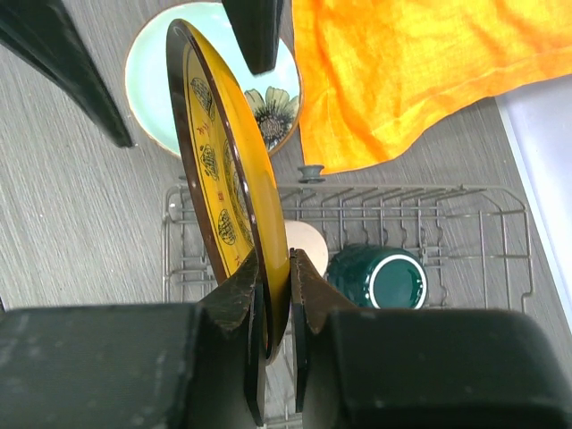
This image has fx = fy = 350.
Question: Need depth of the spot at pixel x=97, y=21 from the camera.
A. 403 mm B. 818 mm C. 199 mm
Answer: A. 403 mm

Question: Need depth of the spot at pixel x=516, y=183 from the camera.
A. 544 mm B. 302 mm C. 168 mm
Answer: A. 544 mm

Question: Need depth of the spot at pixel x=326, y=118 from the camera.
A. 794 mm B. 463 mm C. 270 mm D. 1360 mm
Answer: B. 463 mm

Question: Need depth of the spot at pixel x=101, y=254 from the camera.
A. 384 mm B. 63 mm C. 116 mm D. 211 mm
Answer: A. 384 mm

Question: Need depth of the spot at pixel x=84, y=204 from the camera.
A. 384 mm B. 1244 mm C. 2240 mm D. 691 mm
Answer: A. 384 mm

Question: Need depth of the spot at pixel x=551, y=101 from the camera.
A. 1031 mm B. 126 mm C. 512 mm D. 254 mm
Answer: C. 512 mm

